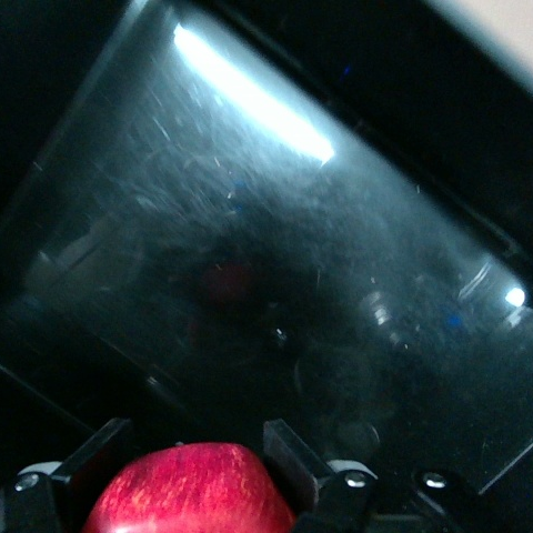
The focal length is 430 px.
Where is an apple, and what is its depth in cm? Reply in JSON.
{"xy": [205, 488], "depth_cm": 10.5}
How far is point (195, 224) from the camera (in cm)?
21.3
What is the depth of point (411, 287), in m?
0.218
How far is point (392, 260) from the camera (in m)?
0.215
